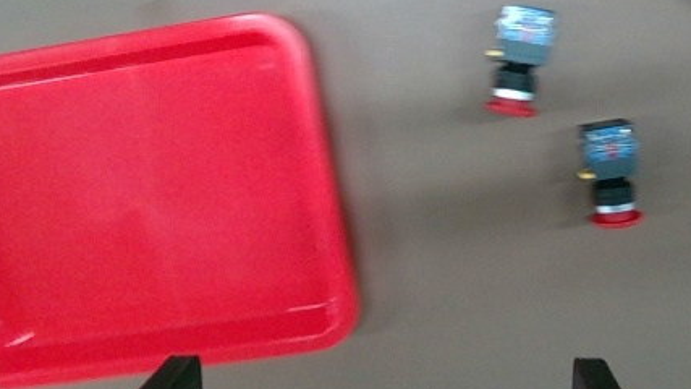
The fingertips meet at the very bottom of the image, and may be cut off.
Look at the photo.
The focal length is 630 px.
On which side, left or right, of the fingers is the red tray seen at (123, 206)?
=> left
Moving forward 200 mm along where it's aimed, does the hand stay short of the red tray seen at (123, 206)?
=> Yes.
